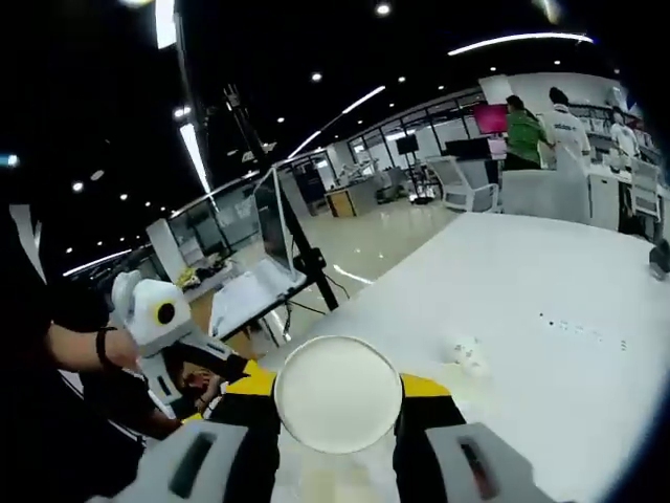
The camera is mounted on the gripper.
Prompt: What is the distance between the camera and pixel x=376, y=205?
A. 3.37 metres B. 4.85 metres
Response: B. 4.85 metres

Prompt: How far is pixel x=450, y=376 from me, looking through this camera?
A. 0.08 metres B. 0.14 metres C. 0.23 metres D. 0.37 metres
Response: C. 0.23 metres

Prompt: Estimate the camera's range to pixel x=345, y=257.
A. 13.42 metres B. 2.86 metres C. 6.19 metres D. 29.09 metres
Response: B. 2.86 metres

